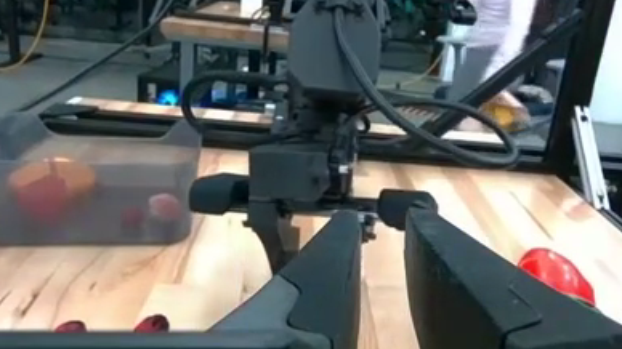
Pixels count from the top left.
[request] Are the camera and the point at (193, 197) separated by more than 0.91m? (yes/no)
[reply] no
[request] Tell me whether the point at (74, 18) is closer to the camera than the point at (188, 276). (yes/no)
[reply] no
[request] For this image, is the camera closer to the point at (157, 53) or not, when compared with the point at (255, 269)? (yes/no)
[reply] no
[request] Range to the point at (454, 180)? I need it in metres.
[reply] 0.703m
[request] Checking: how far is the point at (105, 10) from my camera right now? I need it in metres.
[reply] 3.760m
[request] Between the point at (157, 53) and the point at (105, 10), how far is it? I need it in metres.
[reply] 0.473m
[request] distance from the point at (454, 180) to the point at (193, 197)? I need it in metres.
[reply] 0.416m
